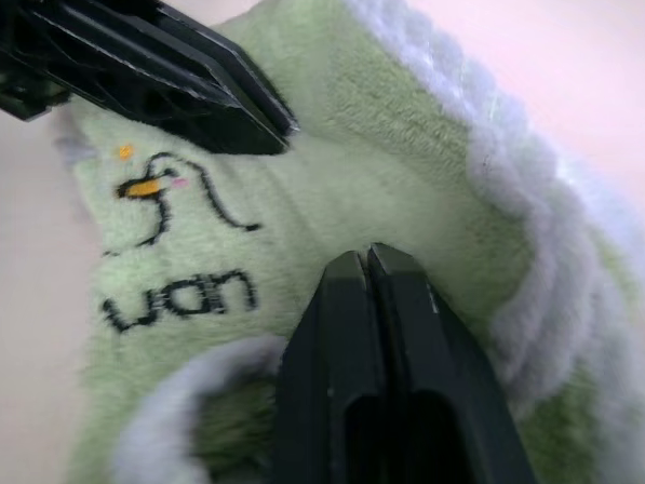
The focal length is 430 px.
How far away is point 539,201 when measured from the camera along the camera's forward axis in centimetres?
7.5

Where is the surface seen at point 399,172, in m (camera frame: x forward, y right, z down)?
(0.100, 0.018, -0.016)

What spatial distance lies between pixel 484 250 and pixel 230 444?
0.186 ft

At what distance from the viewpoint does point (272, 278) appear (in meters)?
0.09

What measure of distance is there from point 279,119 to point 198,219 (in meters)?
0.04

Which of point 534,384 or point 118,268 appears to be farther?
point 118,268

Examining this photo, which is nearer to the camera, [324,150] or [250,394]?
[250,394]

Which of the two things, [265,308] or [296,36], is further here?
[296,36]

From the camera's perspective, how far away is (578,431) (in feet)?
0.20

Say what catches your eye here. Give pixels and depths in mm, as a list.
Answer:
- towel (338,176): 109 mm

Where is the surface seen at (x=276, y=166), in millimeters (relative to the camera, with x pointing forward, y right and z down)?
(119, -13, -21)

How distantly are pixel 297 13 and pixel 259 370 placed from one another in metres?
0.10

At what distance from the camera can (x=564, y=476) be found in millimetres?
63

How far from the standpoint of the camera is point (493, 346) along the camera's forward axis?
0.07 meters

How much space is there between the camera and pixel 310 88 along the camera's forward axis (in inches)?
4.78

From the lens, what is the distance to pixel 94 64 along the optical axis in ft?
0.36

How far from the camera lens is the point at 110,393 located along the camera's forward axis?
7.8cm

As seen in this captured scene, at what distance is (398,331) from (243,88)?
0.309 ft
